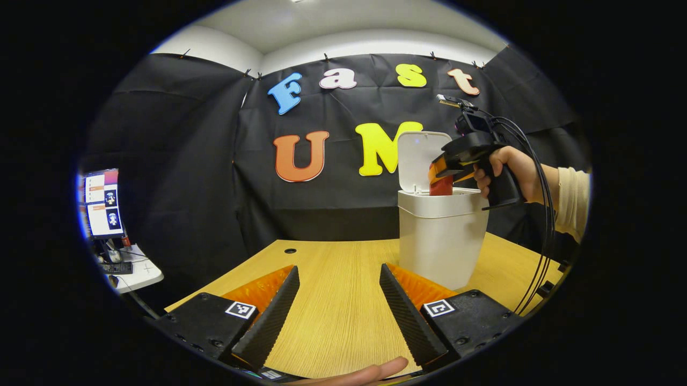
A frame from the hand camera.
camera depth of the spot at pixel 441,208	10.4 inches
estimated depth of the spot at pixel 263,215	32.4 inches
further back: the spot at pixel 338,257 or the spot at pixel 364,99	the spot at pixel 364,99
